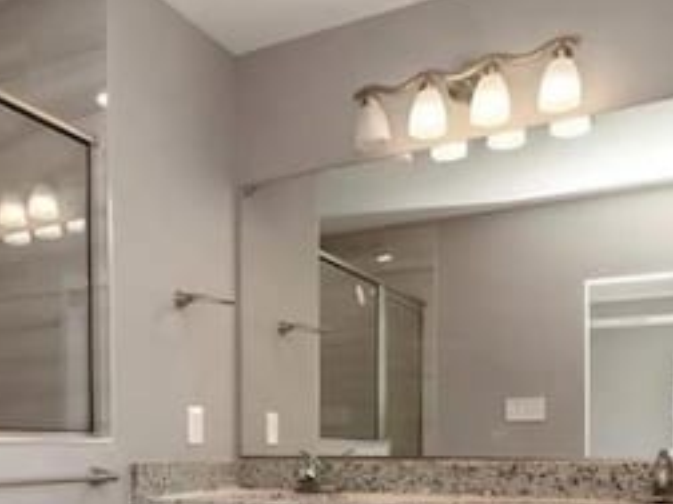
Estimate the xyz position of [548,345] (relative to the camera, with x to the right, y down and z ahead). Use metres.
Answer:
(0.57, 0.26, 2.38)

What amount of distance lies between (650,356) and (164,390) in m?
1.29

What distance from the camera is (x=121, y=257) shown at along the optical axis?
2270 mm

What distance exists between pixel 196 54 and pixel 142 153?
0.45m

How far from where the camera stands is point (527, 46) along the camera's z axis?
247 cm

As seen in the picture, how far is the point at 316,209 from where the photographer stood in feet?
8.92

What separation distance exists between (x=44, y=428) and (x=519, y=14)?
1.68 m

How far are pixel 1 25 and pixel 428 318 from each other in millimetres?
1470

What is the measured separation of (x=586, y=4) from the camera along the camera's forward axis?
2.40 meters

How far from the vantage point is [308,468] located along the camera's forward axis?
2.48 metres

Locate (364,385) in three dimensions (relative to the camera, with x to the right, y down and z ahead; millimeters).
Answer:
(79, 401, 2560)

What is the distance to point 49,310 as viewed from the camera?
2.23 metres

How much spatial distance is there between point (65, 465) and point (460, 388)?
1101mm

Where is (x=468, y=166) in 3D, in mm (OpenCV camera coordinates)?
(368, -235, 2539)

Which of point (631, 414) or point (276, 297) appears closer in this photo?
point (631, 414)

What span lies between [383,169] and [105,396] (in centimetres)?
106

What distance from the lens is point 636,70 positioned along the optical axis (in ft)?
7.69

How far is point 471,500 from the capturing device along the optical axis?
7.12 ft

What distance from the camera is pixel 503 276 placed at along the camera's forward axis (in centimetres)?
246

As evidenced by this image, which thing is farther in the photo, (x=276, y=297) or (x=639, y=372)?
(x=276, y=297)
